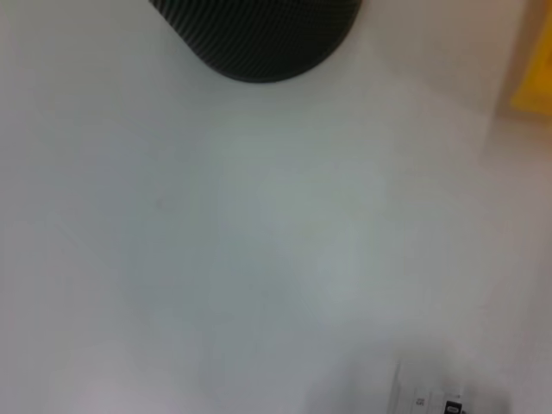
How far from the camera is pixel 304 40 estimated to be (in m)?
0.19

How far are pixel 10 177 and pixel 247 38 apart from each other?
0.425 ft

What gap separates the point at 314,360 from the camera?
7.92 inches

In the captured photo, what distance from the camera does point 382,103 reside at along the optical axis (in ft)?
0.68

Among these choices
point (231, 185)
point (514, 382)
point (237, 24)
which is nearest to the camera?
point (237, 24)

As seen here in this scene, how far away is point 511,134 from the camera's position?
0.20 metres

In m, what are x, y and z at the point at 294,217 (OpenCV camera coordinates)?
(0.005, 0.004, 0.208)

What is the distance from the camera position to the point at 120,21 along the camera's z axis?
23.1 centimetres

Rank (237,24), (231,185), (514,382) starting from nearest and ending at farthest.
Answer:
(237,24), (514,382), (231,185)

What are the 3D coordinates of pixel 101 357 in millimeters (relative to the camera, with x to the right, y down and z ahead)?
(-74, 61, 217)

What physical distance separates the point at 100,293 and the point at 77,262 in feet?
0.06

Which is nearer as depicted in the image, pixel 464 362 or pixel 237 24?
pixel 237 24

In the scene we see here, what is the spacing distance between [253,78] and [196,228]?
6.6cm

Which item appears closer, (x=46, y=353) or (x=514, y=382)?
(x=514, y=382)

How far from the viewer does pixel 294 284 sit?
0.674ft

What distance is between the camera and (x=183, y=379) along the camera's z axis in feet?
0.69

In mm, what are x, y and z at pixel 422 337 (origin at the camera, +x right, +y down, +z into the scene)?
(52, 48, 195)

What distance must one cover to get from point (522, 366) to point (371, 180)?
0.282 feet

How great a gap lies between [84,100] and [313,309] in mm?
134

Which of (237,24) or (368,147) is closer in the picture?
(237,24)

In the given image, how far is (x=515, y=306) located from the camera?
0.19 metres

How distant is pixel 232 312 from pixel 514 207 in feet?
0.38

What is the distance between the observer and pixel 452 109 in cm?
20.1
